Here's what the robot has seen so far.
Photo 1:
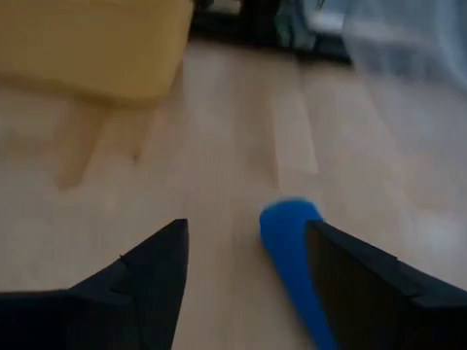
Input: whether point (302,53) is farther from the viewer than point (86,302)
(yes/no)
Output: Yes.
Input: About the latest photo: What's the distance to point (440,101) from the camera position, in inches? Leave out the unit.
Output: 18.3
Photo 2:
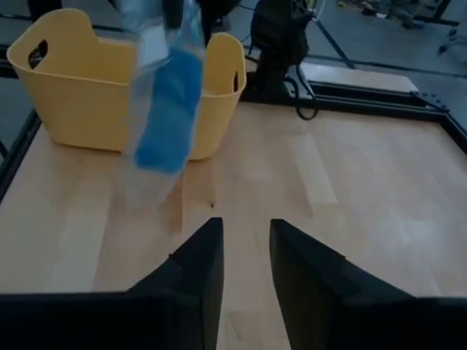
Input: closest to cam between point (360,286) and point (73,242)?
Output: point (360,286)
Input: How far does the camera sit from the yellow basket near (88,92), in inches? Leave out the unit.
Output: 13.3
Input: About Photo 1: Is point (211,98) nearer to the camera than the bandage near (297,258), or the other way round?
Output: bandage near (297,258)
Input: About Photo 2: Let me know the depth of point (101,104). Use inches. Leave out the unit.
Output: 13.8
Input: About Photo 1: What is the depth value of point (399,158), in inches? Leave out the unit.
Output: 14.3
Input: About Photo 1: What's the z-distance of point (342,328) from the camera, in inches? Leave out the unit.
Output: 3.2
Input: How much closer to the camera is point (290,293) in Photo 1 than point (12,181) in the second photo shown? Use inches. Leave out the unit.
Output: 5.3
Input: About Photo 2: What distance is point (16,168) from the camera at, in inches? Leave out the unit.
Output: 14.8
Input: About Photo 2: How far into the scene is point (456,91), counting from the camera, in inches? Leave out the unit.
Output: 111.7
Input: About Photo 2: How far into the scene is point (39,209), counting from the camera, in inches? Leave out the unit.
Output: 13.5
